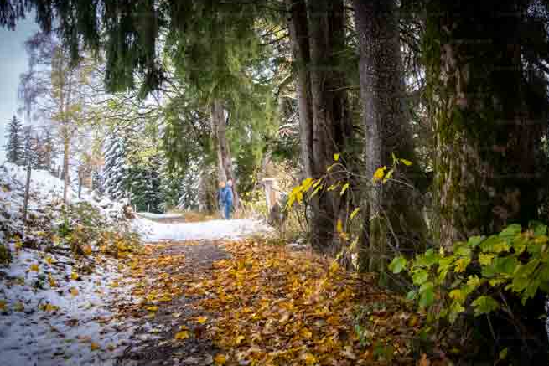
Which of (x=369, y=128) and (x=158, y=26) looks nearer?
(x=369, y=128)

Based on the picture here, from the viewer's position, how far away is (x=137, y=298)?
4.20m

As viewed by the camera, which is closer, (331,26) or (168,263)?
(331,26)

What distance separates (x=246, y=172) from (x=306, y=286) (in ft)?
44.3

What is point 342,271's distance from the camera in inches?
158

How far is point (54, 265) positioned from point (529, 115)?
5.15 metres

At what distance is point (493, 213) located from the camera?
6.13ft

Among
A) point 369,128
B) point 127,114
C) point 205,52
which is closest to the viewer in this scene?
point 369,128

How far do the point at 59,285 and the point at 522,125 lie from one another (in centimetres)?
472

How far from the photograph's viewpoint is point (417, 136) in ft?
12.3

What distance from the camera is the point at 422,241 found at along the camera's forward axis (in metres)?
3.17

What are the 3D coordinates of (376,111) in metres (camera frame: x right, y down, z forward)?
(1.05, -0.73, 3.51)

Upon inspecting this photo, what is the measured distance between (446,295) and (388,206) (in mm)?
1429

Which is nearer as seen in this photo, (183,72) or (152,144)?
(183,72)

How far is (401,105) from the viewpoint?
3.51 metres

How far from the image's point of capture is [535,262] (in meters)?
1.33

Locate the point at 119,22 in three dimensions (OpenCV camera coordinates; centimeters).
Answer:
(-188, -195, 419)

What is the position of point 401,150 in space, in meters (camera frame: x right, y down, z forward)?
(1.29, -0.33, 3.49)

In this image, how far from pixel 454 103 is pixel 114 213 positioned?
8.85 metres

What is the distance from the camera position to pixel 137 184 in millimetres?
34337

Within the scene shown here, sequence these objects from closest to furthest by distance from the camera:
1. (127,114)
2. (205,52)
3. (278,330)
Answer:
(278,330) < (205,52) < (127,114)

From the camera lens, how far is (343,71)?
4.79m

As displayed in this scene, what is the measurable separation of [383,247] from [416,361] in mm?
1270
